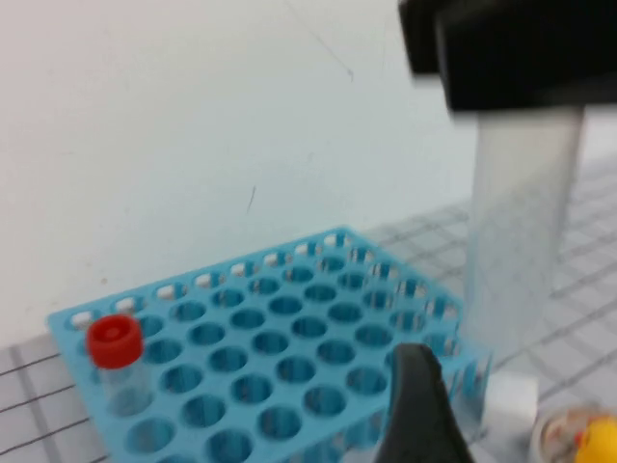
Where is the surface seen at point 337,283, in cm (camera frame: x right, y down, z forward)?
(2.3, 4.1, 51.7)

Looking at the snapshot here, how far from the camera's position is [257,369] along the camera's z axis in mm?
390

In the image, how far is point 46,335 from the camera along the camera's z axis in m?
0.510

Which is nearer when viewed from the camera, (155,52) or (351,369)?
(351,369)

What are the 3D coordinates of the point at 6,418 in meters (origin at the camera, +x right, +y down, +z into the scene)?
(-0.220, 0.131, 0.426)

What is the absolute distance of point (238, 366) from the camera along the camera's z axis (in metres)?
0.412

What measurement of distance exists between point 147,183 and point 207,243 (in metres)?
0.090

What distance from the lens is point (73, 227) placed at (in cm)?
47.9

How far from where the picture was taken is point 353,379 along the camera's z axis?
1.302 feet

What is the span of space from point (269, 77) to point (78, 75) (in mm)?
164

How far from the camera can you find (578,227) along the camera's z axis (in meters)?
0.784

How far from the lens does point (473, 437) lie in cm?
41.8

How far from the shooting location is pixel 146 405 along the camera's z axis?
0.353 meters

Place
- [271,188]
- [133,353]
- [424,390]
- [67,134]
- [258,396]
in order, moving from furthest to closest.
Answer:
[271,188]
[67,134]
[258,396]
[133,353]
[424,390]

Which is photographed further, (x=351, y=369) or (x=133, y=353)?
(x=351, y=369)

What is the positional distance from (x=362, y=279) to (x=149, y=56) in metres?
0.256

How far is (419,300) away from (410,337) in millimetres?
58
